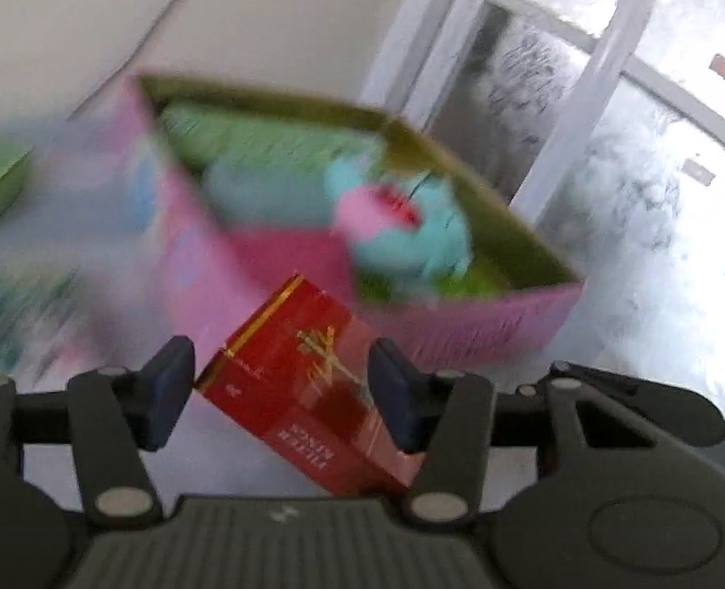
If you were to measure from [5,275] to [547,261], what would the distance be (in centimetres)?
41.8

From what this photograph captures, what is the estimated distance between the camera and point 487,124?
0.697 m

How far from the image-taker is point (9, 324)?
9.28 inches

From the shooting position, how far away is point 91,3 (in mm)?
358

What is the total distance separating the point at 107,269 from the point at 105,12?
0.240 m

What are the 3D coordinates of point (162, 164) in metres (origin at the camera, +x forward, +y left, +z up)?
(0.304, 0.122, 0.079)

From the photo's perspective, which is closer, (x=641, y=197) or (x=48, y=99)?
(x=48, y=99)

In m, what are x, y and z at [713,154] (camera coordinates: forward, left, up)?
(0.489, -0.403, 0.138)

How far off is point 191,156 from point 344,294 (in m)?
0.210

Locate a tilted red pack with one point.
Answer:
(305, 395)

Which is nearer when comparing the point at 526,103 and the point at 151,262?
the point at 151,262

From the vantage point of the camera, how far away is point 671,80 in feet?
1.625

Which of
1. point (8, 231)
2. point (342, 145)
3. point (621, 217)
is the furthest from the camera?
point (621, 217)

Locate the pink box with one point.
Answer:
(473, 329)

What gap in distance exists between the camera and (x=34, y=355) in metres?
0.237

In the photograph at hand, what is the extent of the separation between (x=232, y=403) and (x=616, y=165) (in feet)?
1.887

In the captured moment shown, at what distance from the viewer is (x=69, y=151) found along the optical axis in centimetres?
40.6

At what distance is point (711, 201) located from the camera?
1.653 ft

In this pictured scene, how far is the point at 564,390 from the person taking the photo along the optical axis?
0.099 meters
